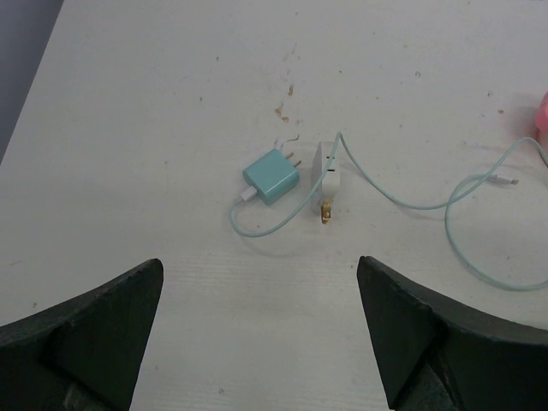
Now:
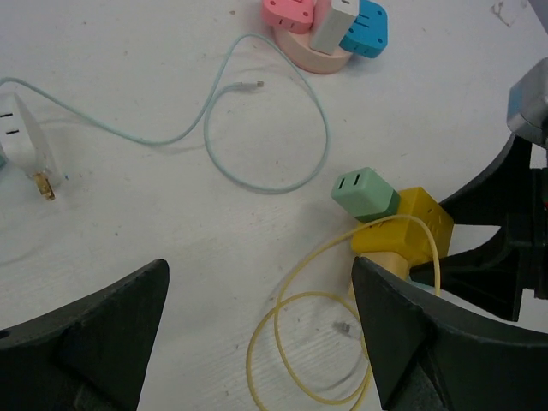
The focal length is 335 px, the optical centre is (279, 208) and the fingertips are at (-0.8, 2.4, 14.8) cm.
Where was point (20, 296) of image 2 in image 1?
[274, 284]
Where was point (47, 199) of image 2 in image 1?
[322, 222]
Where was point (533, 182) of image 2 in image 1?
out of view
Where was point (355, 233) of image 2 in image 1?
out of view
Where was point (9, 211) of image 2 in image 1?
[288, 220]
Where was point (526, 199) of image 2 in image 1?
out of view
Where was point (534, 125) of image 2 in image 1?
out of view
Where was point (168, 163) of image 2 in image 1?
[408, 224]
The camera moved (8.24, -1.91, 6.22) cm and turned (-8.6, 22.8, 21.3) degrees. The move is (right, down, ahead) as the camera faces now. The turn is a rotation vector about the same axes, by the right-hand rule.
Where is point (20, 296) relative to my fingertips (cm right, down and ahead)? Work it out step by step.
In image 1: (274, 284)
Lens distortion: small
Without the rotation = (274, 284) rotated by (8.6, -22.8, -21.3) degrees = (158, 259)
Disparity in x = 158 - 20 = 138 px
Pixels from centre = 158 - 279 = -121 px
Depth = (focal length × move right - pixels from centre × move ahead) / disparity = (335 × 8.24 - (-121) × 6.22) / 138 = (2760.4 - (-752.62)) / 138 = 3513.02 / 138 = 25.5 cm
Right of the camera ≈ -20.0 cm
Down from the camera ≈ 6.8 cm
From the fingertips = (right, down, depth) - fingertips = (-20.0, 6.8, 25.5) - (-0.8, 2.4, 14.8) = (-19.2, 4.4, 10.7) cm
Is that point where the fingertips would close? no
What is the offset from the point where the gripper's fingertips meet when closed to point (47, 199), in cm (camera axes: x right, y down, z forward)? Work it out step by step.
In image 1: (322, 222)
Lens distortion: small
Without the rotation = (322, 222) rotated by (8.6, -22.8, -21.3) degrees = (182, 180)
Disparity in x = 182 - 47 = 135 px
Pixels from centre = 182 - 279 = -97 px
Depth = (focal length × move right - pixels from centre × move ahead) / disparity = (335 × 8.24 - (-97) × 6.22) / 135 = (2760.4 - (-603.34)) / 135 = 3363.74 / 135 = 24.9 cm
Right of the camera ≈ -17.5 cm
Down from the camera ≈ -0.6 cm
From the fingertips = (right, down, depth) - fingertips = (-17.5, -0.6, 24.9) - (-0.8, 2.4, 14.8) = (-16.7, -3.0, 10.1) cm
Is that point where the fingertips would close? no
